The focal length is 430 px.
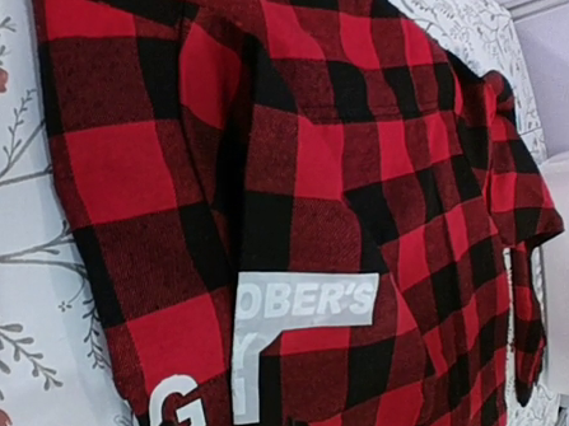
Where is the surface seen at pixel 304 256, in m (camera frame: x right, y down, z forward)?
(0.009, 0.019, 0.192)

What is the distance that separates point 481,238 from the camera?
0.372m

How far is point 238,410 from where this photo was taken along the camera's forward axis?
0.178 metres

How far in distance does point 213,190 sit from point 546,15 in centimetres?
72.8

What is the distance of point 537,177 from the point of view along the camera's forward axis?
1.409 feet

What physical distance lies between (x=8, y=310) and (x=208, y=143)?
108 mm

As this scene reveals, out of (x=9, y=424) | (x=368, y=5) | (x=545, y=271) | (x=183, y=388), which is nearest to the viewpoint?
(x=9, y=424)

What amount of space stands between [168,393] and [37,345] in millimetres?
55

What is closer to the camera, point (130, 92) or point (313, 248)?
point (130, 92)

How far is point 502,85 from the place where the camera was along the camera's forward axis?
14.89 inches

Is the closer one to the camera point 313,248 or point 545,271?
point 313,248

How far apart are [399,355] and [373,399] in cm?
2.9

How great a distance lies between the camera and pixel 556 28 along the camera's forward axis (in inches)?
23.72

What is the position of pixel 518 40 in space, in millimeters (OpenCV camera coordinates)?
(415, -297, 646)

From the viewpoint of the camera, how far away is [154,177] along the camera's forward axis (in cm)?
16.5

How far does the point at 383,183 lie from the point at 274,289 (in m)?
0.124

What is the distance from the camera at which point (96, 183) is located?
15.0 cm

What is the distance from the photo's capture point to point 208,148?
185mm

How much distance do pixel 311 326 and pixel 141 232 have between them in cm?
9.1

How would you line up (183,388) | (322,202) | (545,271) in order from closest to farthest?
1. (183,388)
2. (322,202)
3. (545,271)

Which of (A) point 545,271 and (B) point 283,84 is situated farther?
(A) point 545,271

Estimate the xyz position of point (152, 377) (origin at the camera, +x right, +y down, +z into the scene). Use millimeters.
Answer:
(-50, 63, 153)

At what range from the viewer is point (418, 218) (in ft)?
0.972
